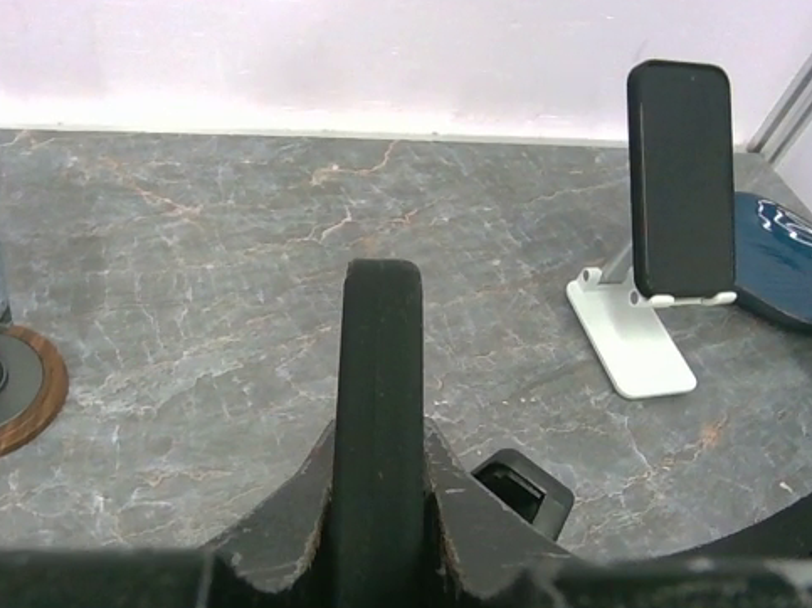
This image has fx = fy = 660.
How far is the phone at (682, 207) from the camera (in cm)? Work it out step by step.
Physical size ~ 14.7 cm
Opposite edges: (677, 63), (686, 296)
Size in pixels = sqrt((686 - 677)**2 + (296 - 63)**2) = 233 px
Depth = focal length * physical size / size in pixels = 660 * 14.7 / 233 = 41.6 cm
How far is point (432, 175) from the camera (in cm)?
57.9
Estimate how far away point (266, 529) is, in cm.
8.7
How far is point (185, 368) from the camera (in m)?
0.407
